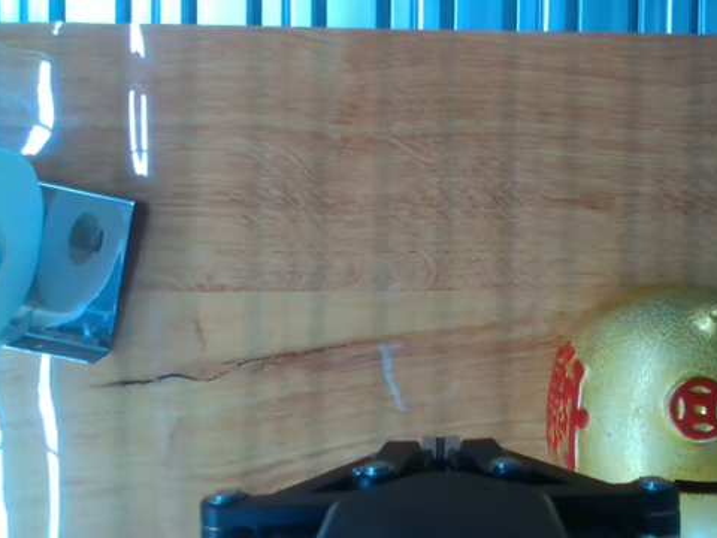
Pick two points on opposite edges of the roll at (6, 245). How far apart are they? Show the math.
True span ≈ 9.8 cm
Opposite edges: (6, 151), (6, 326)
Span in pixels = 326 − 151 = 175 px
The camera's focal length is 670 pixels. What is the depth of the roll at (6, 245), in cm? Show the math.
Distance = focal length × true span ÷ span in pixels = 670 × 9.8 ÷ 175 = 37.5 cm
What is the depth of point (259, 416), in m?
0.426
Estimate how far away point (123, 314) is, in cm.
42.0
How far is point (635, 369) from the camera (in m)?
0.337
